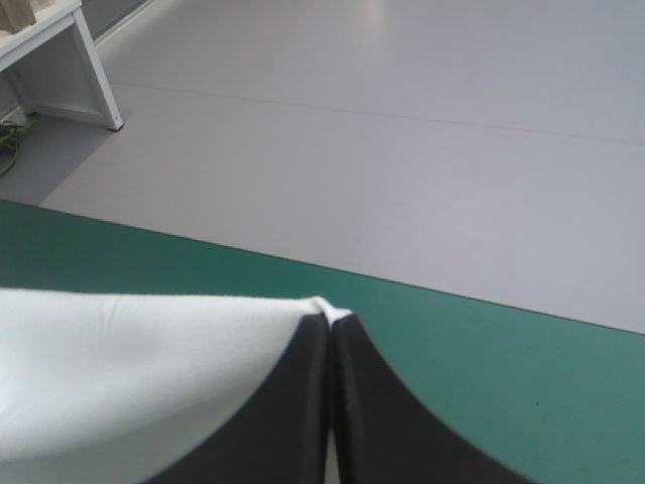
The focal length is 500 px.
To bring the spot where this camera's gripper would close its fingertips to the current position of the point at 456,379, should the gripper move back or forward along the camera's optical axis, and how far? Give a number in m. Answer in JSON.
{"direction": "forward", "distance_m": 0.437}

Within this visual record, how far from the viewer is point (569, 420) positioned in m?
0.52

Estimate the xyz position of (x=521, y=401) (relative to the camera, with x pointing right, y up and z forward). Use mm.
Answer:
(214, -196, 538)

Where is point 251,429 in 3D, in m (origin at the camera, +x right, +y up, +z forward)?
(-0.010, -0.031, 0.073)

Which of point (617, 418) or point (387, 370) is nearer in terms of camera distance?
point (387, 370)

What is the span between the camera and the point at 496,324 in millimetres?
609

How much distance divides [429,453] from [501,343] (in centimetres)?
57.2

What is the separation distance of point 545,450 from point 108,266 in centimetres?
58.8

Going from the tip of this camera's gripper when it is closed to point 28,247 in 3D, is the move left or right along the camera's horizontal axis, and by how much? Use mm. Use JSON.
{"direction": "left", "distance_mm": 434}

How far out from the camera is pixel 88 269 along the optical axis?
2.317ft

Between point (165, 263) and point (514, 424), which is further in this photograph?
point (165, 263)

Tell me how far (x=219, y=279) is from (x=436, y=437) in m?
0.63

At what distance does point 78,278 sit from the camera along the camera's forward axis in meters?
0.69

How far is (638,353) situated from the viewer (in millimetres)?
572

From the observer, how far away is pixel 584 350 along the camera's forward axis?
22.77 inches

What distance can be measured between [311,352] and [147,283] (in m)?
0.63

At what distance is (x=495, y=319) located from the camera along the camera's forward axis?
2.015ft

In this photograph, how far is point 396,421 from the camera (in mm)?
74

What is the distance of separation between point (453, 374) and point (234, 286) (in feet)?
0.98

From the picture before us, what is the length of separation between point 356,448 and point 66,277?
0.72 meters

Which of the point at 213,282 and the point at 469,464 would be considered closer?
the point at 469,464

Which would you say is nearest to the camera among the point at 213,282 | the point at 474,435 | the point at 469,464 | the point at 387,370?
the point at 469,464

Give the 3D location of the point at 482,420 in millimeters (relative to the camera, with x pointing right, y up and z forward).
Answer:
(168, -212, 526)

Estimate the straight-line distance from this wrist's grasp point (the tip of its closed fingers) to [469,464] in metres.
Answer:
0.06

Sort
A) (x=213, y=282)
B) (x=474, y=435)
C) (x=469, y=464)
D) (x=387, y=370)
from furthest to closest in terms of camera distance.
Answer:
1. (x=213, y=282)
2. (x=474, y=435)
3. (x=387, y=370)
4. (x=469, y=464)

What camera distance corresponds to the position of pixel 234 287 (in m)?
0.67

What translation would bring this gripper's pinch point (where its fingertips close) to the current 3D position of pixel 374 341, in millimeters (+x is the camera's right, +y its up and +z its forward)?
(62, -115, 477)
